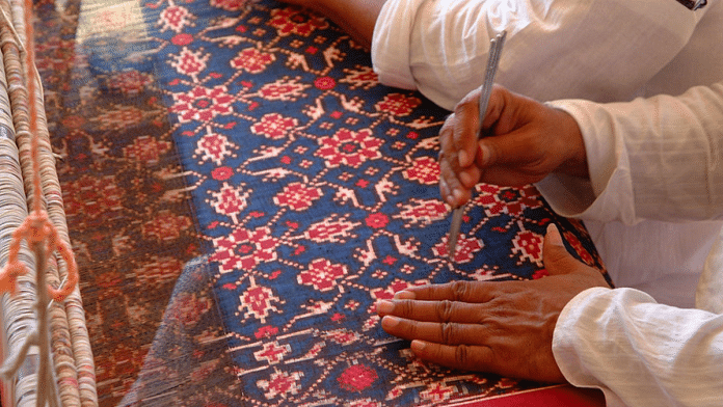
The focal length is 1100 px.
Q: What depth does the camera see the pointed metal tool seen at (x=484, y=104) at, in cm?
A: The pointed metal tool seen at (x=484, y=104) sits about 83.1 centimetres away.
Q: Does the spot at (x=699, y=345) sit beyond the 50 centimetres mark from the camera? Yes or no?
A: yes
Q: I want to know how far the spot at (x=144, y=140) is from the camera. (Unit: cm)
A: Estimated at 95.7 centimetres.
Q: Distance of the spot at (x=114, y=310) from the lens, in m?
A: About 0.830 metres from the camera.
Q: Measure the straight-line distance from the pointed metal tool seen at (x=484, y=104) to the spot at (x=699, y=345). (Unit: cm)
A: My estimate is 23.5 centimetres.
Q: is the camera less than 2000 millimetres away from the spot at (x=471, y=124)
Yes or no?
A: yes
